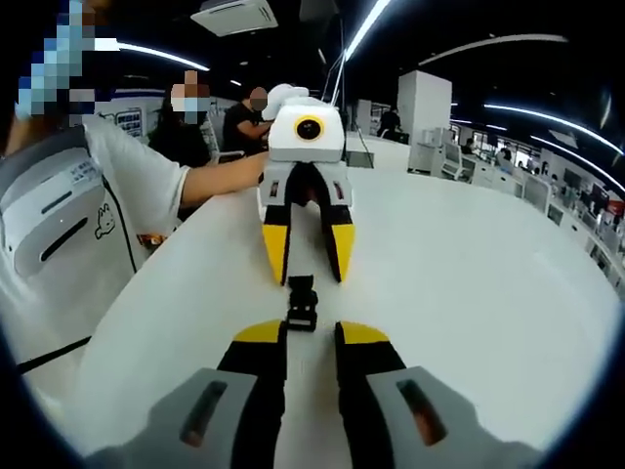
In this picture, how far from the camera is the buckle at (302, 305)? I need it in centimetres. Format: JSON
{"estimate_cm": 15.3}
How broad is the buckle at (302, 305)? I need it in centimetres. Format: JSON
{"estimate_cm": 2.2}
